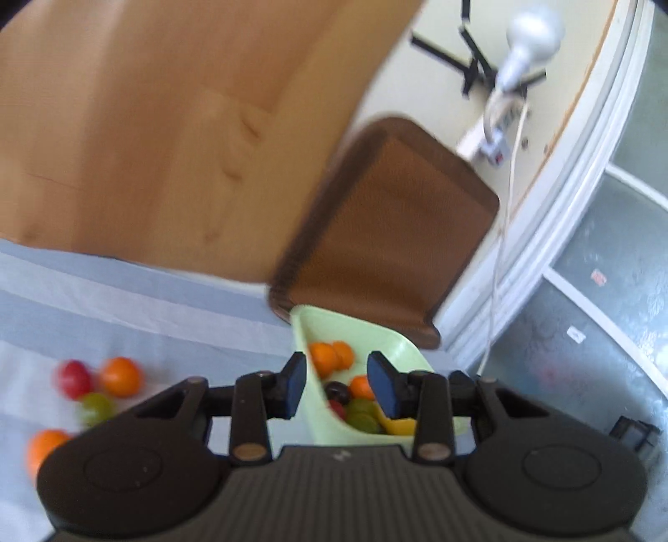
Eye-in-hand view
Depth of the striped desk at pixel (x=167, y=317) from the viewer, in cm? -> 27.9
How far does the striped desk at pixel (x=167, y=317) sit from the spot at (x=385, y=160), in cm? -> 30.9
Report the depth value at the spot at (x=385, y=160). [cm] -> 36.3
